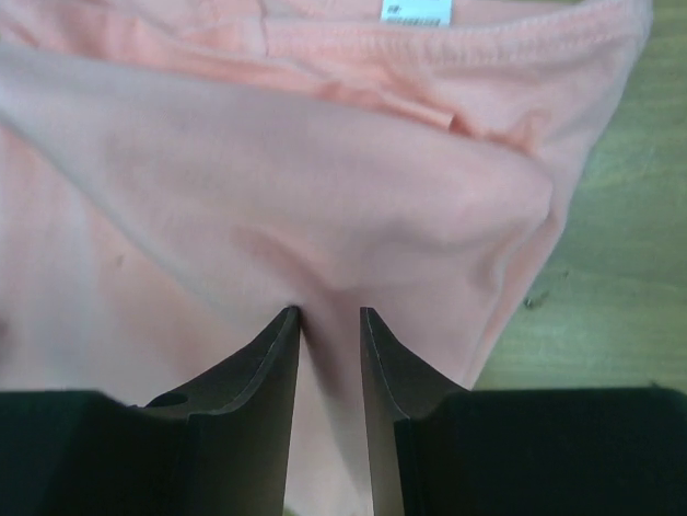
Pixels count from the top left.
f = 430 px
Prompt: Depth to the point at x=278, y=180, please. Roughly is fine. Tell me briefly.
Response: Looks like 15 centimetres.

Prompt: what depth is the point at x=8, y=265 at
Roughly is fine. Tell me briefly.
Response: Approximately 19 centimetres.

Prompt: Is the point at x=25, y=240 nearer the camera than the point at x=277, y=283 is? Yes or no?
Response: no

